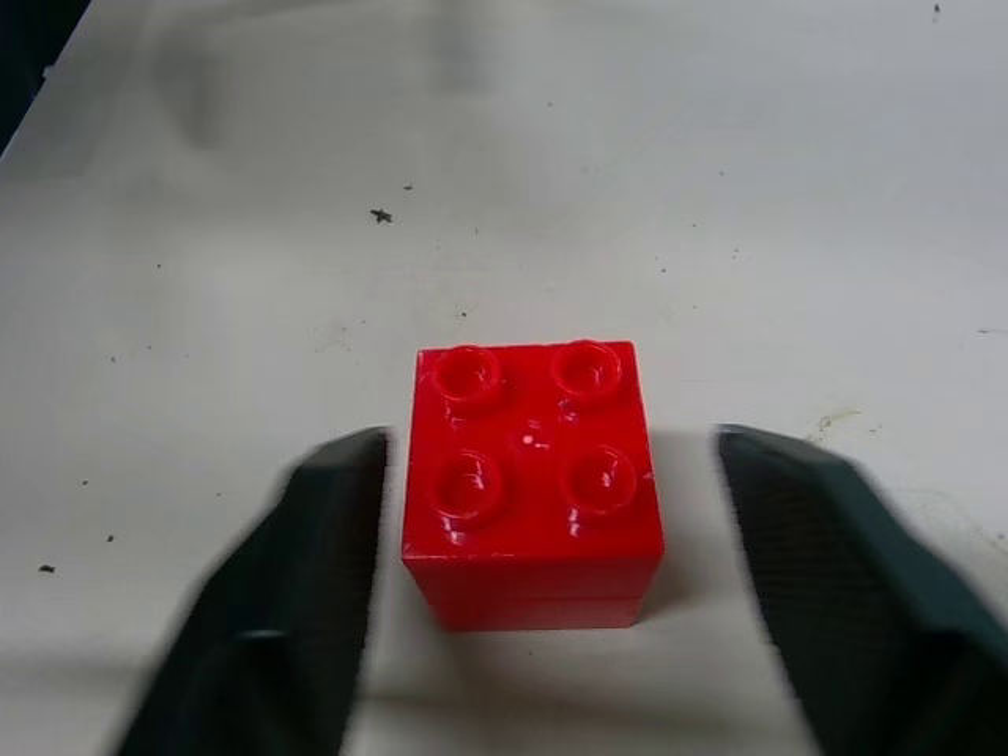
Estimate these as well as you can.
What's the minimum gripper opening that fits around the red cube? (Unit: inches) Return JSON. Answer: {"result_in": 1.3}
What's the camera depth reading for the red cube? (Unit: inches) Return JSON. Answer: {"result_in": 3.3}
